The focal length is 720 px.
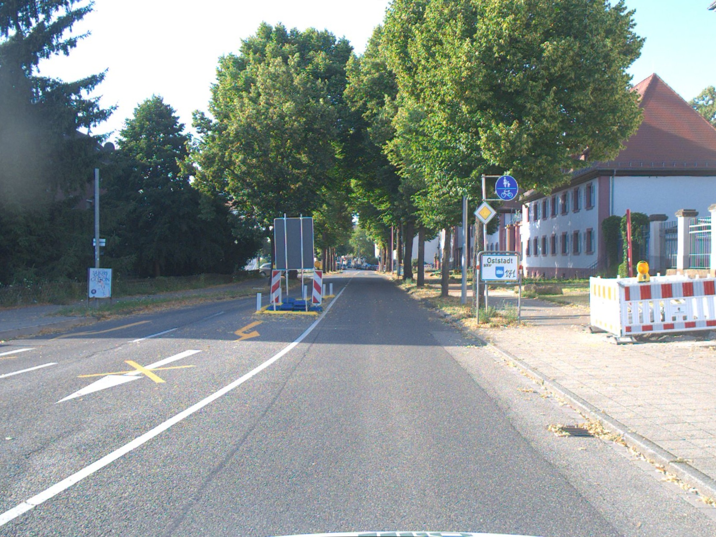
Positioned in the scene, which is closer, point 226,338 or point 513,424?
point 513,424

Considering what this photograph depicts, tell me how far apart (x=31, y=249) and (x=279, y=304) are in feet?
33.5

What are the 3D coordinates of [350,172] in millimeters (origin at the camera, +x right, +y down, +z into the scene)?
(-620, -7178, 56460)

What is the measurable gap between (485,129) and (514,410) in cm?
1164

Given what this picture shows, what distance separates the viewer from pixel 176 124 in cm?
5224

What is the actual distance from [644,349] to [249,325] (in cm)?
930

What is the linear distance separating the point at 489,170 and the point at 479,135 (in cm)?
108

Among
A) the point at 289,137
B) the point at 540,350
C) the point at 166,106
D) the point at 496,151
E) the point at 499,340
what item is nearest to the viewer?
the point at 540,350

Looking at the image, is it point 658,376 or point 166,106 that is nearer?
point 658,376

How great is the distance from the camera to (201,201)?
166 ft

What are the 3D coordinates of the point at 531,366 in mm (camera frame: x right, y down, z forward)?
(2592, 1400, 10741)

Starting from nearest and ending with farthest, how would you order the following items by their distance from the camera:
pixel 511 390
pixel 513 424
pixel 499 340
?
pixel 513 424
pixel 511 390
pixel 499 340

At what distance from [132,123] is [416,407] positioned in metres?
47.5

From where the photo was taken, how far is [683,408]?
24.6 ft

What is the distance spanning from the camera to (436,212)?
1169 inches

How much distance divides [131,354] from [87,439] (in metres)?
5.74

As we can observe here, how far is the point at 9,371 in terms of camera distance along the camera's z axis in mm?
10180

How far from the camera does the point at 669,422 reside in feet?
22.8

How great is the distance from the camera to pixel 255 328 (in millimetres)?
17322

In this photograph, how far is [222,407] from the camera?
7.91 m

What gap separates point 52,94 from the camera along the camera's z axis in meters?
29.9

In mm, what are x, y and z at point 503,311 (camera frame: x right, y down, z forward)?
(4172, 1184, 20669)

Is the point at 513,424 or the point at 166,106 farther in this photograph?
the point at 166,106
